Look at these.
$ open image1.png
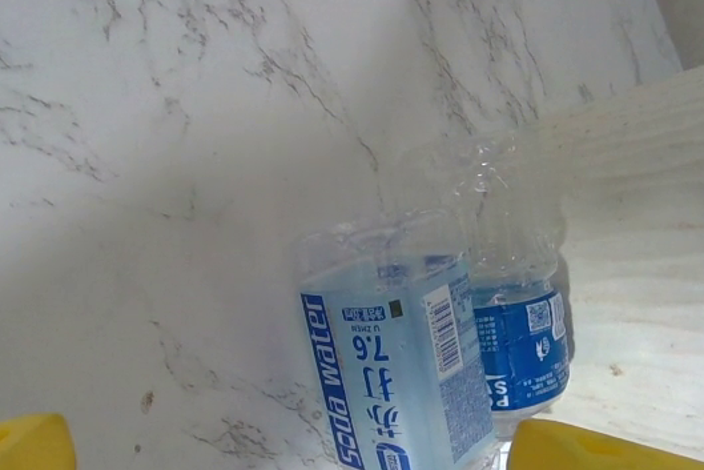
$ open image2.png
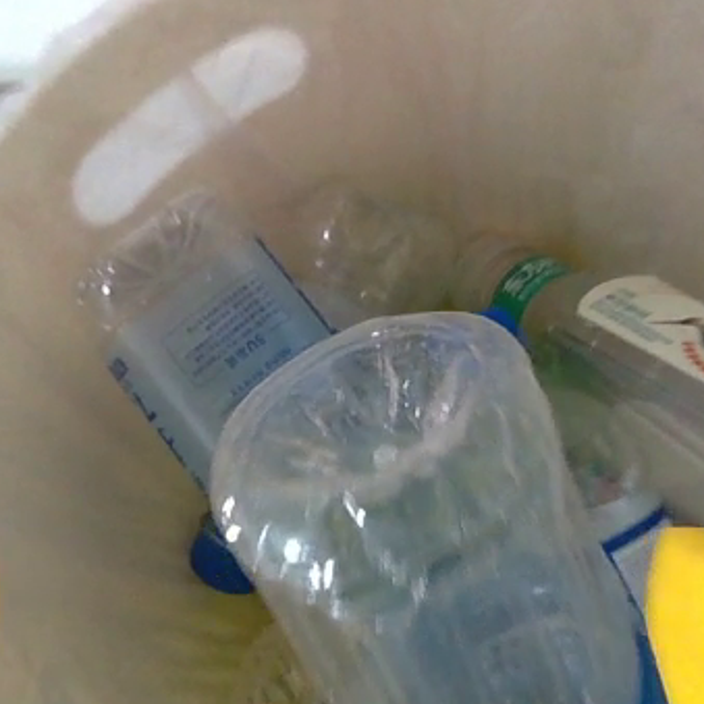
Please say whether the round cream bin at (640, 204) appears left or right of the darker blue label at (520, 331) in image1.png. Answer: Right.
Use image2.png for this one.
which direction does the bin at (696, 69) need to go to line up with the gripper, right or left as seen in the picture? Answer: Left.
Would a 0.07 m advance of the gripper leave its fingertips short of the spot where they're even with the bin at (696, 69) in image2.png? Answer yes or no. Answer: Yes.
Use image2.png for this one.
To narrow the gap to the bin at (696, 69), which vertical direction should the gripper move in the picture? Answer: Up.
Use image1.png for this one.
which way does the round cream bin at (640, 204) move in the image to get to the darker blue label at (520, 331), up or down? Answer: Down.
